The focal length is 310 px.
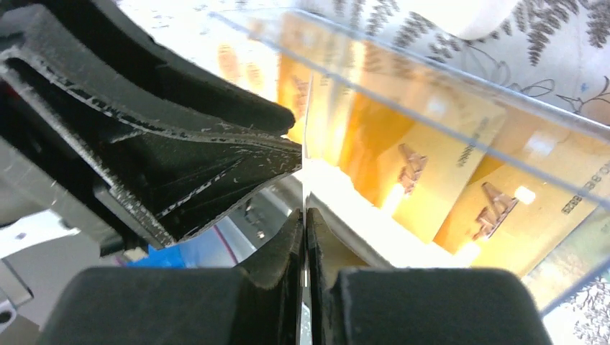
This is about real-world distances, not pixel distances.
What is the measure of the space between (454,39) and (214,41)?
22.0cm

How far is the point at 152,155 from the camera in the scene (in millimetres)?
125

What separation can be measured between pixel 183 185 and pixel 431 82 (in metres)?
0.127

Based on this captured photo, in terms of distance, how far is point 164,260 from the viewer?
2.215 ft

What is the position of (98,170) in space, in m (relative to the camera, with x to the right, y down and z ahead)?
(-0.073, -0.002, 0.107)

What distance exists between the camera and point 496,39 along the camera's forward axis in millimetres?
132

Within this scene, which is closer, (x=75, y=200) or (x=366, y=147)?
(x=75, y=200)

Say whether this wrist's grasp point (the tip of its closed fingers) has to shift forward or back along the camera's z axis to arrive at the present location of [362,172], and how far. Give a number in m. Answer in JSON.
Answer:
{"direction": "forward", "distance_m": 0.045}

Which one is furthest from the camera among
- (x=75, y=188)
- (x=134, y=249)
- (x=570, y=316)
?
(x=570, y=316)

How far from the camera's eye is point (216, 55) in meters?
0.294

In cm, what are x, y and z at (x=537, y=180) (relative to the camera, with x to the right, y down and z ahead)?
(10.1, 0.2, 13.5)

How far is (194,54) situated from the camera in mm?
325

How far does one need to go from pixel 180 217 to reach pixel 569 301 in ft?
0.636

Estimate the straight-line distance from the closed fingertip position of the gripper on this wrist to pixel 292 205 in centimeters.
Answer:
14.8

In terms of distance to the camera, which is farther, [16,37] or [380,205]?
[380,205]

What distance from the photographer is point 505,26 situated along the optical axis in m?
0.128

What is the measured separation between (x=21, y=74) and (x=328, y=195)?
0.201 m

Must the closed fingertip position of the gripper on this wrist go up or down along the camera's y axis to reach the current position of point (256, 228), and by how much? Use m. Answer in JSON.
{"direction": "down", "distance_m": 0.044}

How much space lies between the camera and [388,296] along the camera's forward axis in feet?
0.105

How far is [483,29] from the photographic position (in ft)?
0.437

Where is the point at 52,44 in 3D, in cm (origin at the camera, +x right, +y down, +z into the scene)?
(-6.9, -3.5, 8.3)

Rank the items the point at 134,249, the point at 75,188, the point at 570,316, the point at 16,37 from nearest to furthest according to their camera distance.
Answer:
the point at 16,37, the point at 75,188, the point at 134,249, the point at 570,316

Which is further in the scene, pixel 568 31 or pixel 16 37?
pixel 568 31

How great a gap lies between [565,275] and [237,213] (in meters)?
0.325

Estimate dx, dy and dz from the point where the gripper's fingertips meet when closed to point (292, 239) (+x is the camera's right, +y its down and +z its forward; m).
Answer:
(-0.004, 0.002, -0.048)

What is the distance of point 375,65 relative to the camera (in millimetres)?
169
